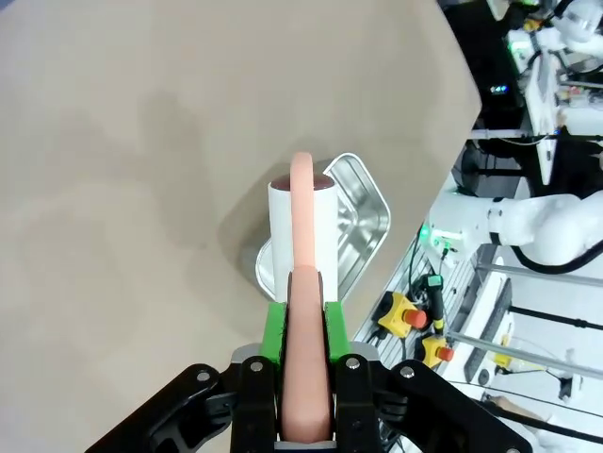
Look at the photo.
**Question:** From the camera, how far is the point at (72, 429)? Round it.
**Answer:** 26 centimeters

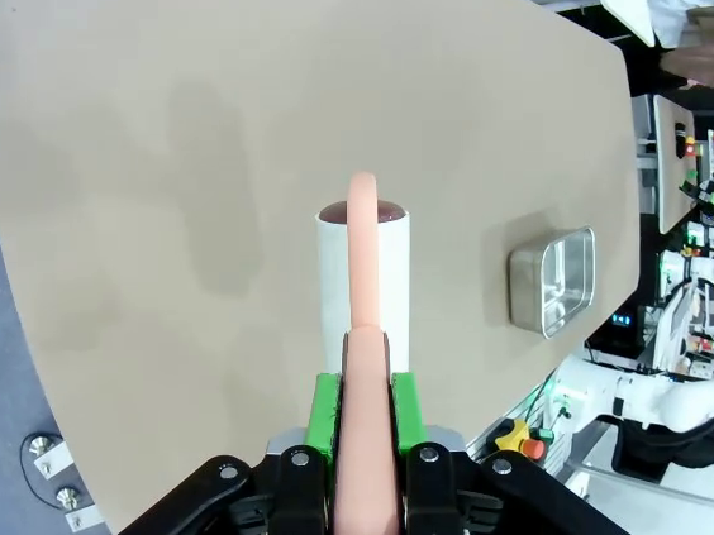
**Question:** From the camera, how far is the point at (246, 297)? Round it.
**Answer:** 34 centimeters

